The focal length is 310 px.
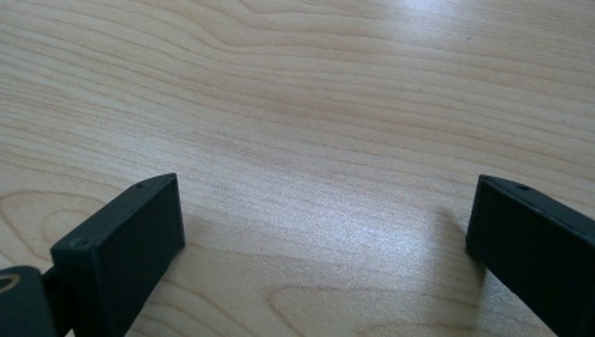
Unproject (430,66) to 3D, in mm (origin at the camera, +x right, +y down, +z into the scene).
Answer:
(58, -44, 133)

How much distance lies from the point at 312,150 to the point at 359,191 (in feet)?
0.076

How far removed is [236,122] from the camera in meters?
0.120

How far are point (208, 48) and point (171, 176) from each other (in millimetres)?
81

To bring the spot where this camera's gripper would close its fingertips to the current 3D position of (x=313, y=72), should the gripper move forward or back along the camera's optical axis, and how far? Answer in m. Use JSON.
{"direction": "forward", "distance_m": 0.019}

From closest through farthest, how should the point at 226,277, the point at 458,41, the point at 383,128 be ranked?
the point at 226,277
the point at 383,128
the point at 458,41

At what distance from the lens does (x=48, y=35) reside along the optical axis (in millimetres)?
142

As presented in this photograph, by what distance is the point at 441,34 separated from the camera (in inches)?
5.60

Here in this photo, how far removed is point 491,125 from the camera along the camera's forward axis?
11.9 centimetres

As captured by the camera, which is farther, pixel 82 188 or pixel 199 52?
pixel 199 52

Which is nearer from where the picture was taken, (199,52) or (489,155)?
(489,155)

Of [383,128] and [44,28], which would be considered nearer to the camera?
[383,128]

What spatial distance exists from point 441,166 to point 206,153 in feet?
0.283

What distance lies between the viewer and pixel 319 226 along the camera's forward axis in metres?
0.101

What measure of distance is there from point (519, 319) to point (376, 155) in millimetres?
66

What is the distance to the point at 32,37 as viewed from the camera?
142 millimetres

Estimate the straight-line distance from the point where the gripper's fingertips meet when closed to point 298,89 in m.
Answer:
0.043

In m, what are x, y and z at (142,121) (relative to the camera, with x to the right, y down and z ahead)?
(-0.061, -0.018, 0.120)

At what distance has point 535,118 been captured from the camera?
121mm

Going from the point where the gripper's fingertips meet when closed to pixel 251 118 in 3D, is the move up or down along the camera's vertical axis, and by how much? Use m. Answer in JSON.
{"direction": "up", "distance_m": 0.026}

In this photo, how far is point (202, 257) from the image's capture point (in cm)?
9.7

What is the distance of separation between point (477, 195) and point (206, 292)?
0.082 metres

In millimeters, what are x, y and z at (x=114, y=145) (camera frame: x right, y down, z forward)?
(-69, -9, 115)

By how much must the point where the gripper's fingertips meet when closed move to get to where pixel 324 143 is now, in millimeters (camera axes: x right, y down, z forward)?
(2, -16, 3)

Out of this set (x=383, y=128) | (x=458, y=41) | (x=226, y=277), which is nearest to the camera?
(x=226, y=277)

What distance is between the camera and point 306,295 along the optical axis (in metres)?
0.092

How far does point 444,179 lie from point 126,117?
0.404ft
